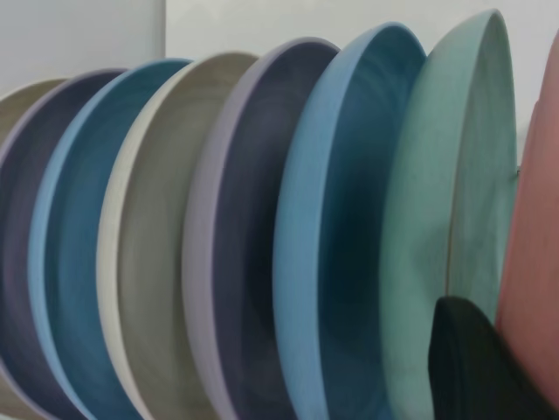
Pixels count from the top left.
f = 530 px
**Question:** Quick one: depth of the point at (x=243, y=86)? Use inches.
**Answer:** It's about 7.6 inches away.

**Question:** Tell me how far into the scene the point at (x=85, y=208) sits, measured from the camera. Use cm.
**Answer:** Estimated at 21.4 centimetres.

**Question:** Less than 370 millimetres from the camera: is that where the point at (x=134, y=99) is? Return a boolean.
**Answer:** true

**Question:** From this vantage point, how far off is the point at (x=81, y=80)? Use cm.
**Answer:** Depth: 25.3 centimetres.

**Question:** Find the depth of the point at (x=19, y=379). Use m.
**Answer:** The depth is 0.226 metres.

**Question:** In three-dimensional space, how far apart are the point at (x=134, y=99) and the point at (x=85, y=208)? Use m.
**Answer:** The distance is about 0.053 metres.

